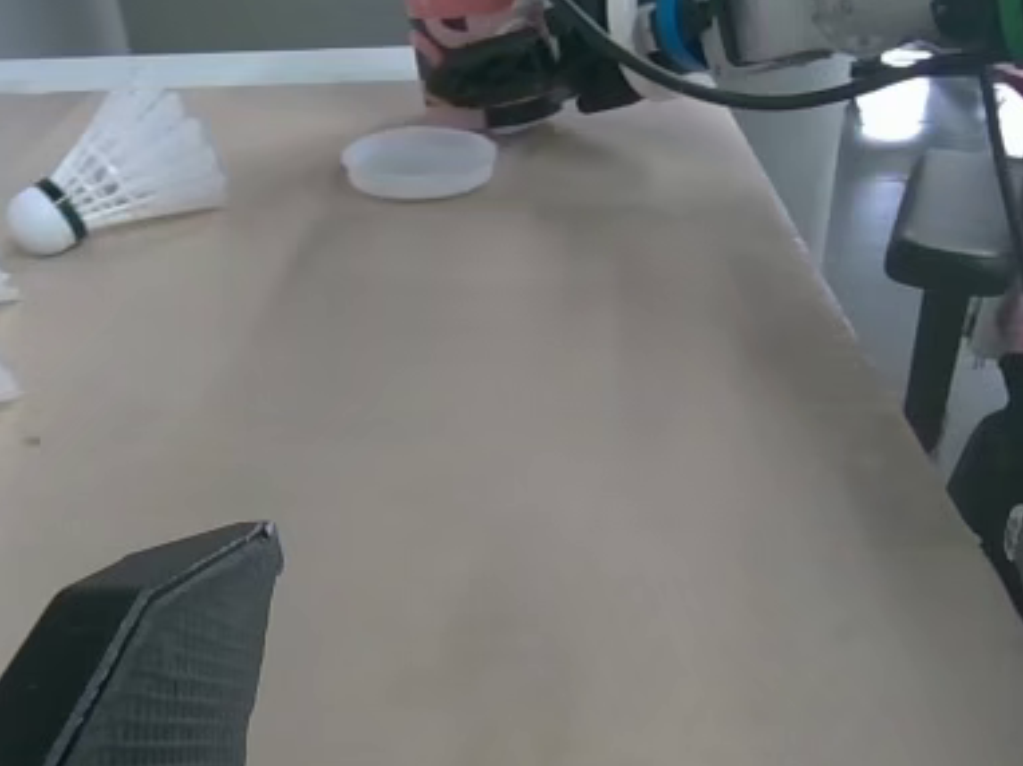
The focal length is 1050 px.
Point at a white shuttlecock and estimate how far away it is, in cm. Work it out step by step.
Pixel: (145, 164)
Endpoints: (19, 193), (206, 137)
Apparent size = √((206 - 19)² + (193 - 137)²) = 195 px
Actual size ≈ 7.6 cm
Distance from the camera = focal length · actual size / apparent size = 1050 · 7.6 / 195 = 40.9 cm
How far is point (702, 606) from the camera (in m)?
0.239
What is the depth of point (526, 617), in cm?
23.7
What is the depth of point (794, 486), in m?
0.277
